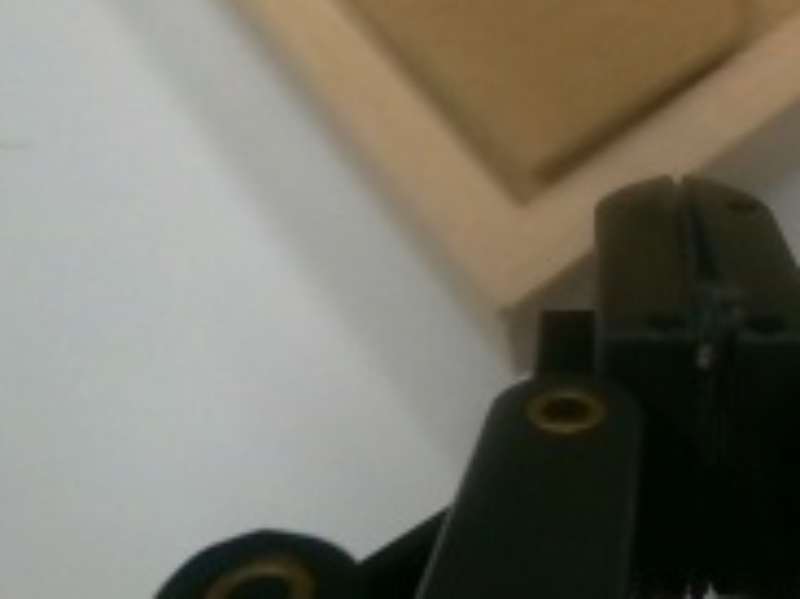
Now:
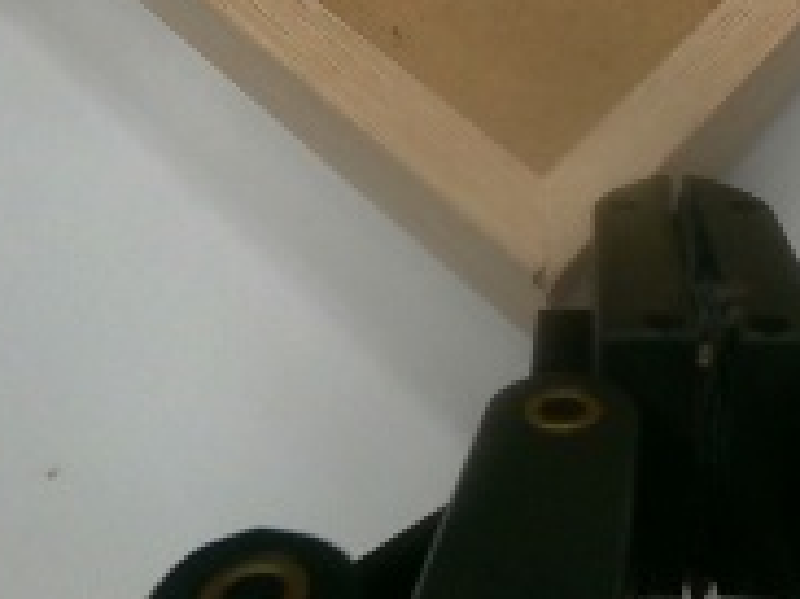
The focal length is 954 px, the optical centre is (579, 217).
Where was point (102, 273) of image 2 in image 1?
[60, 4]
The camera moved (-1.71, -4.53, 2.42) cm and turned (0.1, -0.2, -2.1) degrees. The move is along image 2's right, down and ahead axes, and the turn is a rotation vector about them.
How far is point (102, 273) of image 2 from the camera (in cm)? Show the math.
Match in image 1: (60, 4)
Lens distortion: small
Without the rotation = (60, 4) rotated by (-0.1, 0.2, 2.1) degrees = (73, -13)
Shift in y = -13 - 273 = -286 px
Pixels from centre = -13 - 217 = -230 px
Depth = (focal length × move down - pixels from centre × move ahead) / shift = (954 × (-4.53) - (-230) × 2.42) / (-286) = (-4321.62 - (-556.6)) / (-286) = -3765.02 / (-286) = 13.2 cm
